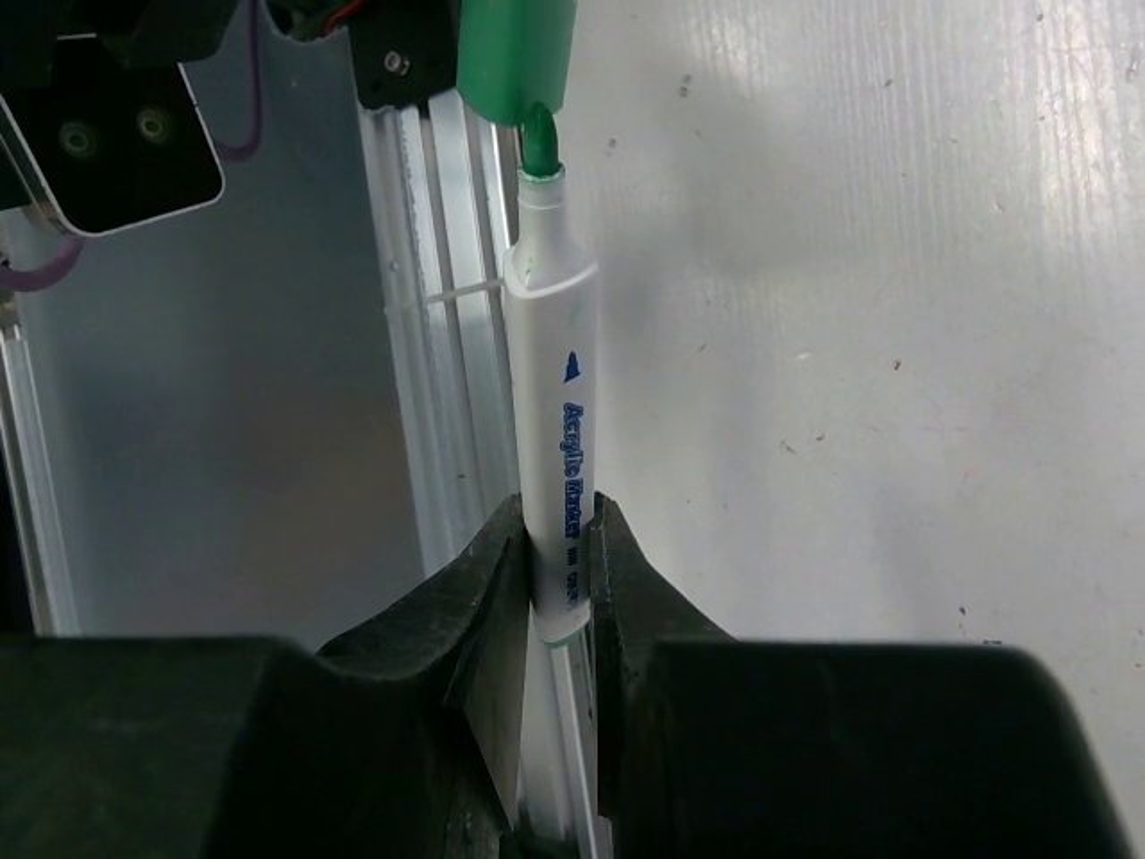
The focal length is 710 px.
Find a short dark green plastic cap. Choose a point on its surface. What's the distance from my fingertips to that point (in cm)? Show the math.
Where the fingertips would meet: pixel (561, 513), depth: about 14.9 cm
Short dark green plastic cap: pixel (514, 49), depth: about 7.6 cm
Forward = object depth - fingertip depth = 7.6 - 14.9 = -7.3 cm
Right of the fingertips: about -0.3 cm
Down from the fingertips: about -5.9 cm
Straight-line distance = sqrt(forward^2 + right^2 + down^2) = sqrt((-7.3)^2 + (-0.3)^2 + (-5.9)^2) = 9.4 cm
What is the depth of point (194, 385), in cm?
49.3
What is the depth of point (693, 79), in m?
0.305
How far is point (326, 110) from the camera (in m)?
0.404
